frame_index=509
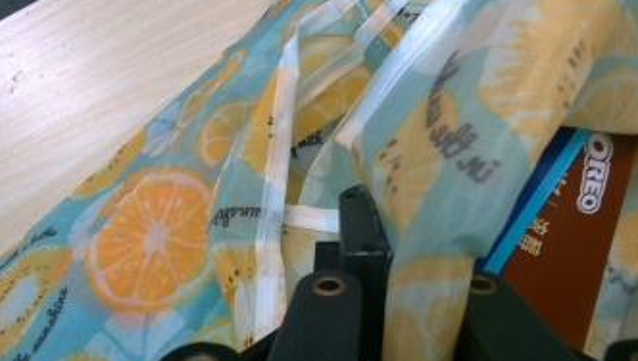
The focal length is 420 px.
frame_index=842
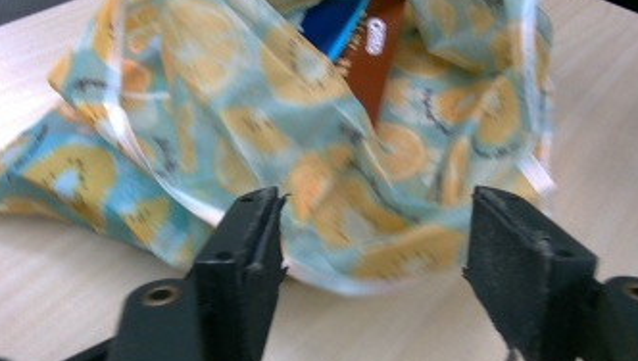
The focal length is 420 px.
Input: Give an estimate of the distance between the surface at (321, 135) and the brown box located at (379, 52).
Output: 9.2 cm
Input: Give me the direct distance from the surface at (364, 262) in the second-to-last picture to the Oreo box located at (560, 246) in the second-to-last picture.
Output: 11.3 cm
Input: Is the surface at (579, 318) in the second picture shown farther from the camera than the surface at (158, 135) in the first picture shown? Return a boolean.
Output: false
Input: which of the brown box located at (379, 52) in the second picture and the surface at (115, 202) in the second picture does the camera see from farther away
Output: the brown box located at (379, 52) in the second picture
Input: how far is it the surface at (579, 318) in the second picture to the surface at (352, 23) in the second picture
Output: 23.6 cm
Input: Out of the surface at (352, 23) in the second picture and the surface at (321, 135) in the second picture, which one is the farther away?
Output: the surface at (352, 23) in the second picture
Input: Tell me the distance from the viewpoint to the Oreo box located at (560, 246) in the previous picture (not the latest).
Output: 15.4 cm
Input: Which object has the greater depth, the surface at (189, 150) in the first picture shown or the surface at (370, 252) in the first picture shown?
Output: the surface at (189, 150) in the first picture shown
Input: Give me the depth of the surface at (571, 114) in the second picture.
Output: 31.4 cm
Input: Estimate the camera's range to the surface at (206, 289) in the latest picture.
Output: 7.2 cm
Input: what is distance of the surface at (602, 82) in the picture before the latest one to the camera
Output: 13.1 cm
